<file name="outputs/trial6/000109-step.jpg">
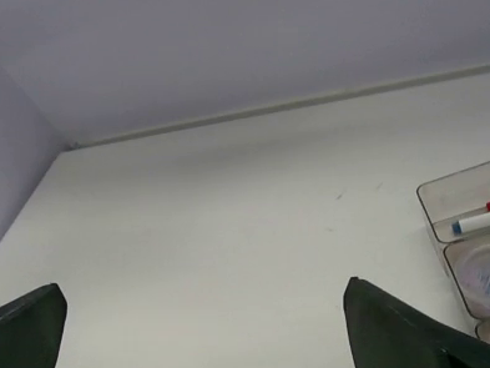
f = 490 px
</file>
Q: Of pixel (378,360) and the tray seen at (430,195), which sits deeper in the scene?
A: The tray seen at (430,195), I'd say.
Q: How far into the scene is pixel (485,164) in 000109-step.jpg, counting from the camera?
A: I'd estimate 0.470 m.
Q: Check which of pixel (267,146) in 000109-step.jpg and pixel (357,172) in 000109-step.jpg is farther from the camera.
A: I'd go with pixel (267,146) in 000109-step.jpg.
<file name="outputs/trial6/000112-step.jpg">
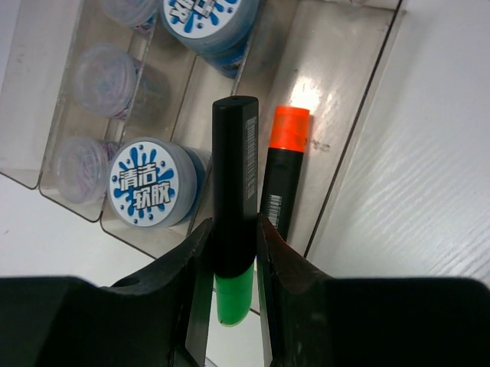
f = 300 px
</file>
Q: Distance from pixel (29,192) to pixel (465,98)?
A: Somewhere around 0.433 m.
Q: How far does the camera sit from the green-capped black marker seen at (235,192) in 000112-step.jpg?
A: The green-capped black marker seen at (235,192) in 000112-step.jpg sits about 0.118 m away.
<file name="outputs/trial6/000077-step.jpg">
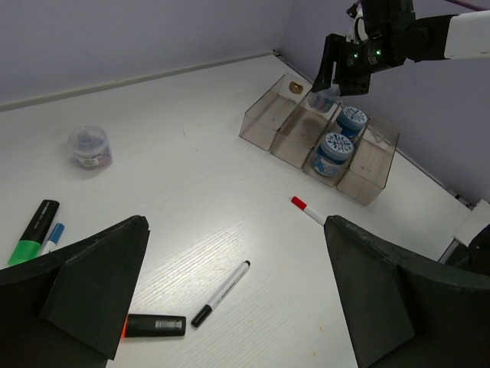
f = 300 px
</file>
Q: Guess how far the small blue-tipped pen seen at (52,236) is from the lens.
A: About 0.411 m from the camera.
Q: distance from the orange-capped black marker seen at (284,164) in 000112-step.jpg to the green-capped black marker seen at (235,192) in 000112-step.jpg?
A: Close to 0.112 m.
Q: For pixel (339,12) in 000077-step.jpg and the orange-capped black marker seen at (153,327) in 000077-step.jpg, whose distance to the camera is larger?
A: Pixel (339,12) in 000077-step.jpg, by depth.
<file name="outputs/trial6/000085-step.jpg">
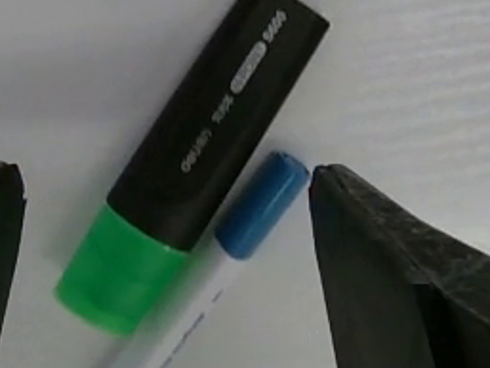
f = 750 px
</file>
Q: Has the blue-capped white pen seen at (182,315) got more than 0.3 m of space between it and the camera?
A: No
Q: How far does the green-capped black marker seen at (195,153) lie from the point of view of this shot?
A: The green-capped black marker seen at (195,153) sits about 0.192 m away.
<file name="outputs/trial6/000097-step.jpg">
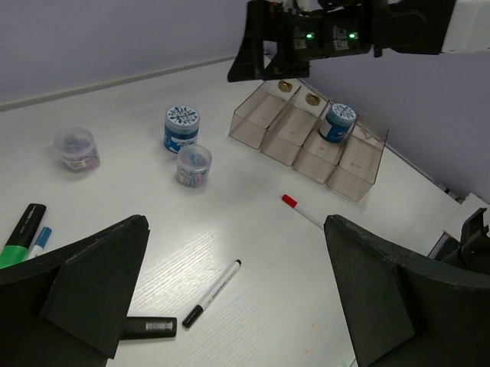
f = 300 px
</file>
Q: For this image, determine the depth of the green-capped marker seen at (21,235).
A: The camera is 0.399 m from the green-capped marker seen at (21,235).
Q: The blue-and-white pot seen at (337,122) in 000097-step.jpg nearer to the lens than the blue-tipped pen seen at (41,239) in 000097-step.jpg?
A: No
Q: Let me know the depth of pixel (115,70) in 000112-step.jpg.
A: It's about 0.244 m away.
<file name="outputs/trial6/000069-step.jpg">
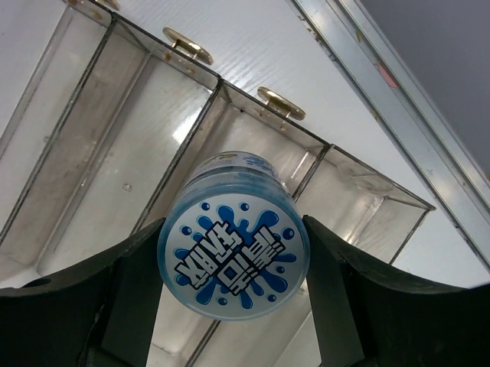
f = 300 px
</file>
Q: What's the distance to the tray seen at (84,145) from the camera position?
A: 0.236 m from the camera.
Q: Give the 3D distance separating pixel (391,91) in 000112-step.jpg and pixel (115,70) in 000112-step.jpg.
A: It's about 0.214 m.
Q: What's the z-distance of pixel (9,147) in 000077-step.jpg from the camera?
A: About 0.494 m.
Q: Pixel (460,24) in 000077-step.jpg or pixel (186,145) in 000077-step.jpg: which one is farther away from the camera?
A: Pixel (186,145) in 000077-step.jpg sits farther back.
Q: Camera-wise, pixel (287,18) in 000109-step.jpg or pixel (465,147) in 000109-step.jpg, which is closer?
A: Looks like pixel (465,147) in 000109-step.jpg.
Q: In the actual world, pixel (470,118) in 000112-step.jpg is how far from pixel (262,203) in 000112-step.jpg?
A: approx 0.152 m
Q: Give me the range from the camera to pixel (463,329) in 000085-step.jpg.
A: Looks like 0.073 m.
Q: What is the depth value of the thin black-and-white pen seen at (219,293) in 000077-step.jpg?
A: The depth is 0.422 m.
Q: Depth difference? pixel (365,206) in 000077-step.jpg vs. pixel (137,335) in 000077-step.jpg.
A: Pixel (365,206) in 000077-step.jpg is 0.245 m farther back.
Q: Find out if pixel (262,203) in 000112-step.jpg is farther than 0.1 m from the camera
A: Yes
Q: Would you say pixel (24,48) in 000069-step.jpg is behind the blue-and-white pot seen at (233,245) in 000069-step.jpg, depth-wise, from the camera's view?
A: Yes
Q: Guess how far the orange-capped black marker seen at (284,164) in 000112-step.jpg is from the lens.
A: That's 0.223 m.
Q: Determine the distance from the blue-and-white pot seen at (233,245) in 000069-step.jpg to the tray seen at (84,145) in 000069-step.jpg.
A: Straight line: 0.178 m.
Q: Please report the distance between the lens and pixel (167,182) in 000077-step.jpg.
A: Pixel (167,182) in 000077-step.jpg sits about 0.527 m away.
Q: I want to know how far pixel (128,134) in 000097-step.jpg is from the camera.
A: Pixel (128,134) in 000097-step.jpg sits about 0.580 m away.
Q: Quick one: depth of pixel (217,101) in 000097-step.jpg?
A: Estimated at 0.715 m.
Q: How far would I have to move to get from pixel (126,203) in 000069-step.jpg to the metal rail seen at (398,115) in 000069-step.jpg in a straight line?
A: Somewhere around 0.248 m.
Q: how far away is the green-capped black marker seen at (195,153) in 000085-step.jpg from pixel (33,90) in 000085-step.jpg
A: roughly 0.051 m
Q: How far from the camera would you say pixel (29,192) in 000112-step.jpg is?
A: That's 0.350 m.
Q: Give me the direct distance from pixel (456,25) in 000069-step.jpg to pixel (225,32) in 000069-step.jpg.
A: Close to 0.166 m.
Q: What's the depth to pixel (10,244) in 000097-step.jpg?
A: That's 0.388 m.
